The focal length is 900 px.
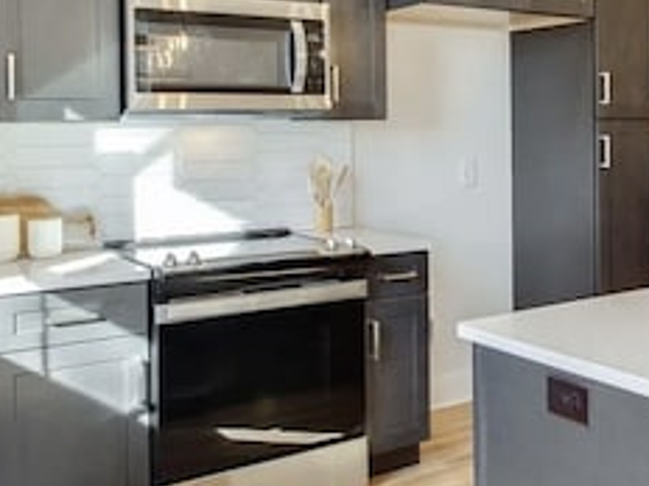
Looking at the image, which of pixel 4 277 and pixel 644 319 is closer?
pixel 644 319

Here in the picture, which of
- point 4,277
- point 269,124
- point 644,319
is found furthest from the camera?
point 269,124

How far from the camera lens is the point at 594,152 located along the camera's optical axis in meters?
3.65

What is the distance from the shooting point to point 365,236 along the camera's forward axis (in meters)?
3.56

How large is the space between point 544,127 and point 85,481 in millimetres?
2274

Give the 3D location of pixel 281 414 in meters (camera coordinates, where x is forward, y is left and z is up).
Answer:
(3.04, 0.12, -0.54)

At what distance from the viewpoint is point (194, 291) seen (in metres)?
2.85

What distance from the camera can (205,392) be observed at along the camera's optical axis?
2.90 metres

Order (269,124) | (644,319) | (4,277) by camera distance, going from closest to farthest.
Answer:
(644,319) < (4,277) < (269,124)

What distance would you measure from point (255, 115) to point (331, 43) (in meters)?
0.38

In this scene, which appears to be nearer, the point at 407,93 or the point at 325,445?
the point at 325,445

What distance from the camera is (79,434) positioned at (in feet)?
9.21

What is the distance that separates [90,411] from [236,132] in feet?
3.87

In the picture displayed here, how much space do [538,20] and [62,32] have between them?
6.17 feet

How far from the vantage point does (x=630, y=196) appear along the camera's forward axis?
377 centimetres

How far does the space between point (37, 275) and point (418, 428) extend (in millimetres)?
1415

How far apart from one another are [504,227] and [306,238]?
3.66ft

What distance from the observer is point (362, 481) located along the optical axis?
126 inches

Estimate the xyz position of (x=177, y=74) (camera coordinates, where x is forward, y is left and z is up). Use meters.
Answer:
(3.03, 0.46, 0.55)

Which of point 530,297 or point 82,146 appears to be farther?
point 530,297

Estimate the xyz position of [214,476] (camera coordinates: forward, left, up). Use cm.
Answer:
(293, 31, -69)

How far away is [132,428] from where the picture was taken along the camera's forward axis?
112 inches

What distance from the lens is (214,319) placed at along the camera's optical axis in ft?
9.42
